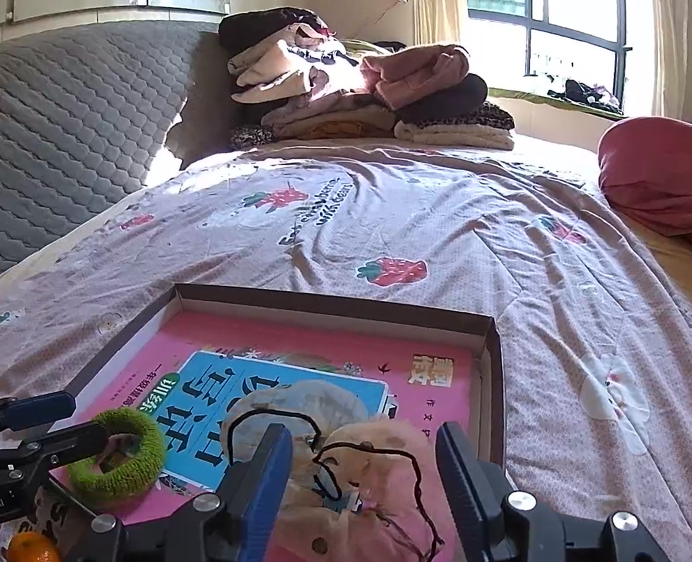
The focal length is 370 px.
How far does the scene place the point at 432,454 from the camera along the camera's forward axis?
147mm

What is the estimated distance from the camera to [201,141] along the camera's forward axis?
112.4 centimetres

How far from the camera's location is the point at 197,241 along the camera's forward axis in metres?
0.483

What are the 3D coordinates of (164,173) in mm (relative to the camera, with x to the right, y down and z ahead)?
(-556, -349, 988)

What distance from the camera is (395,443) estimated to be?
14.9cm

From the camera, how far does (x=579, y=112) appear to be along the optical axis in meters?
2.075

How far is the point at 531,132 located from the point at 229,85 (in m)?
2.122

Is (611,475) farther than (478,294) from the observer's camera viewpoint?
No

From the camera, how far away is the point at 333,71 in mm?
1178

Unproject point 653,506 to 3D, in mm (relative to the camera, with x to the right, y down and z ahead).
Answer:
(184, 125, 125)

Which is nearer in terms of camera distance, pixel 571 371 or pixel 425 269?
pixel 571 371

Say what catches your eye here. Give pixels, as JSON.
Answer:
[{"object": "green scrunchie", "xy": [118, 460]}, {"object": "grey padded headboard", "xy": [15, 148]}]

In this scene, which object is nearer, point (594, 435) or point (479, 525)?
point (479, 525)

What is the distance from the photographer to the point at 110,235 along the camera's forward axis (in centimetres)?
55.2

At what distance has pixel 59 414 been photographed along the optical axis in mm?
175

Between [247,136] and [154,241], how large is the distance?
2.818ft

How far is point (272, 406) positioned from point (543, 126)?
282.8 centimetres

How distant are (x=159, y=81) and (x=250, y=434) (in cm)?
119.6
